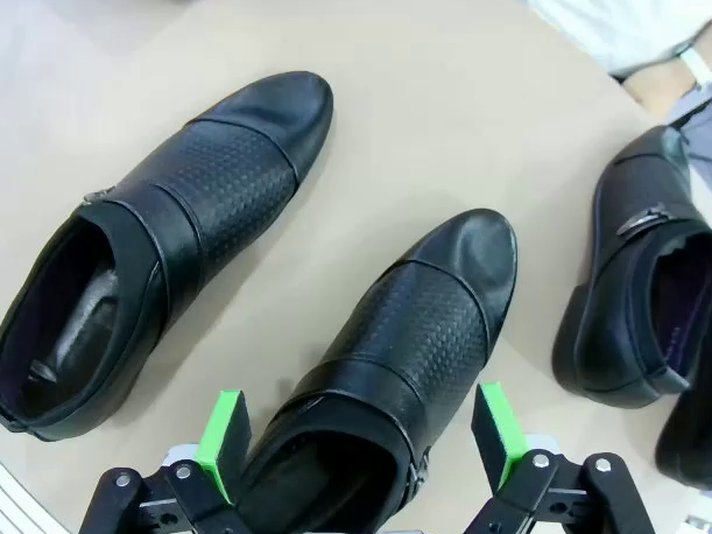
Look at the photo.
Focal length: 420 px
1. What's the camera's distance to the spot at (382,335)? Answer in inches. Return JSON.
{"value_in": 8.1}
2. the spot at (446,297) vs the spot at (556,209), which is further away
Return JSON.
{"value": "spot at (556,209)"}
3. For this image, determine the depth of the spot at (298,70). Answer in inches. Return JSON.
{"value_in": 10.5}
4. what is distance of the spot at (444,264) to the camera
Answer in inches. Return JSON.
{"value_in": 9.3}
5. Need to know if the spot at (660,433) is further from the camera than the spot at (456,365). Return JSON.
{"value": true}
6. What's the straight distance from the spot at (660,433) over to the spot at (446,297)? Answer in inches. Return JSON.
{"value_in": 10.4}
